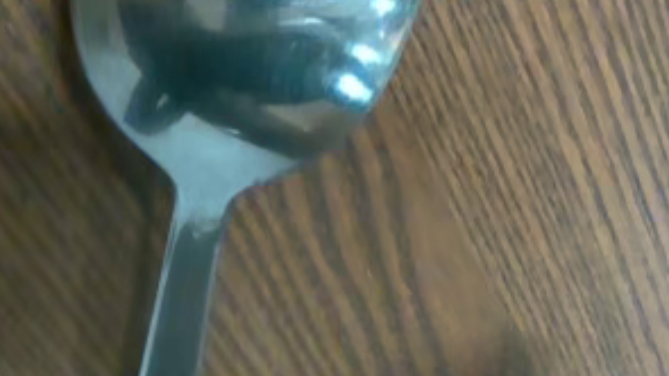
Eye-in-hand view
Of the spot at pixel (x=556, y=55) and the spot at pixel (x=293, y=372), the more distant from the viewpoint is the spot at pixel (x=293, y=372).
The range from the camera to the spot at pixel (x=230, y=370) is 13 centimeters.
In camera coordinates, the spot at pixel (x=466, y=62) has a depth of 11 centimeters.
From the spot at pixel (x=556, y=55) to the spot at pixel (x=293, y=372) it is 7 centimeters.
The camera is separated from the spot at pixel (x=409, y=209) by 12 centimeters.
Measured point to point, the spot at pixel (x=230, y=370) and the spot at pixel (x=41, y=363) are 3 centimeters apart.
